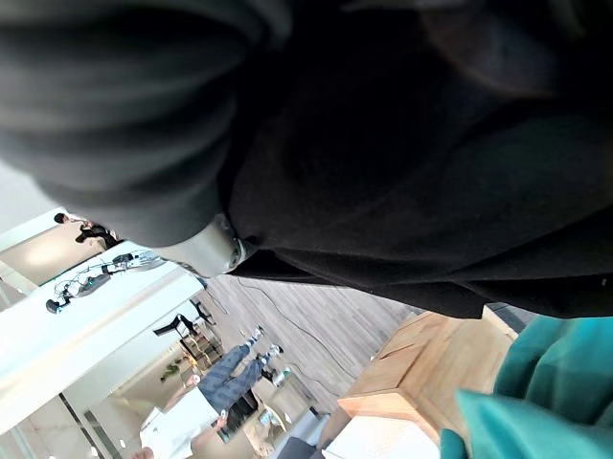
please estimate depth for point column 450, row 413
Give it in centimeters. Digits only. 80.6
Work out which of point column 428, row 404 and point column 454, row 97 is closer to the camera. point column 454, row 97
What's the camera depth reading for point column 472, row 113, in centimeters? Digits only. 6.7
